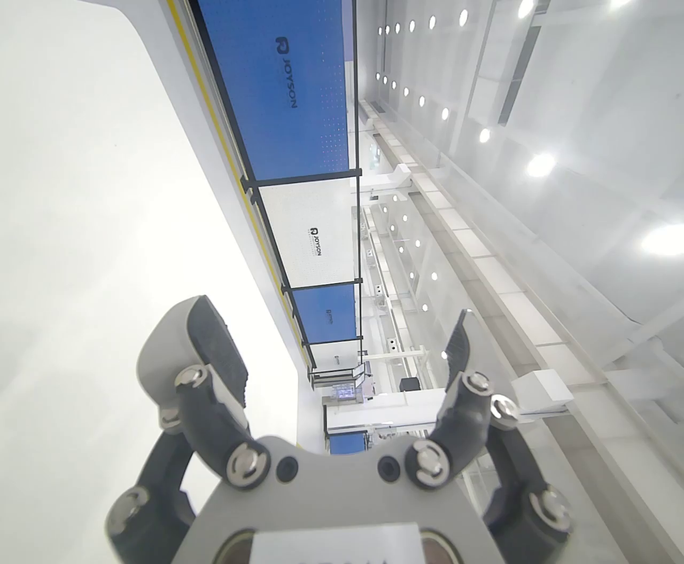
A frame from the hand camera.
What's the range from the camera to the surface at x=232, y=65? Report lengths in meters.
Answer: roughly 1.70m
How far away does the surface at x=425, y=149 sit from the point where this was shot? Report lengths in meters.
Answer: roughly 5.10m
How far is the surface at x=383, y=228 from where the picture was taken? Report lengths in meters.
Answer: roughly 6.44m
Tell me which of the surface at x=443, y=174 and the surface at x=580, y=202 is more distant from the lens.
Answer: the surface at x=443, y=174
